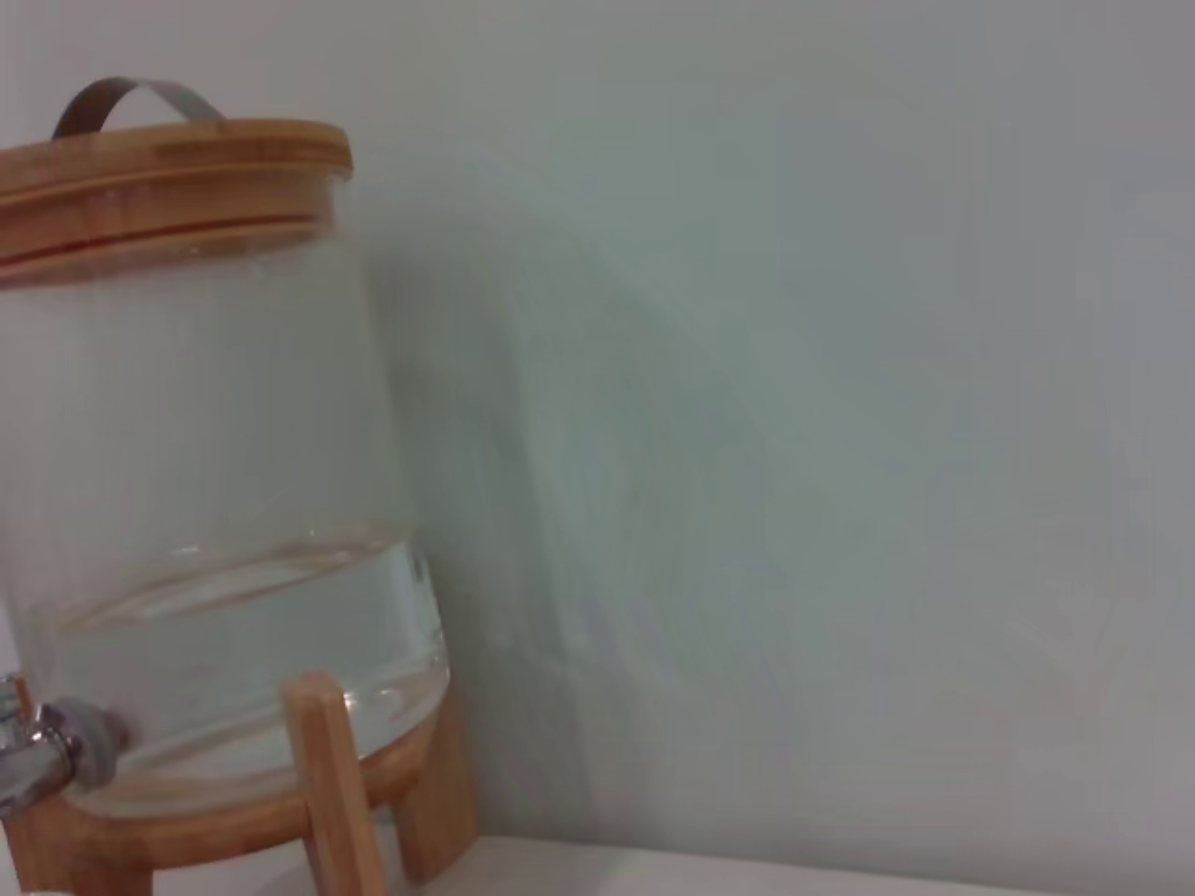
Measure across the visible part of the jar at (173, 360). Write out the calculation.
Actual size ≈ 25.7 cm
Opposite edges: (120, 79), (257, 797)
Size in pixels = √((257 - 120)² + (797 - 79)²) = 731 px
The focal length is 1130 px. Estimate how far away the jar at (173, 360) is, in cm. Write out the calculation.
Depth = focal length × actual size / size in pixels = 1130 × 25.7 / 731 = 39.7 cm
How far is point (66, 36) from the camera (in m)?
0.577
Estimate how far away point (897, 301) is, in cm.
41.6
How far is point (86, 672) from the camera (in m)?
0.378
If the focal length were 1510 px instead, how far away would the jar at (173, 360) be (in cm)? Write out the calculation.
Depth = focal length × actual size / size in pixels = 1510 × 25.7 / 731 = 53.1 cm
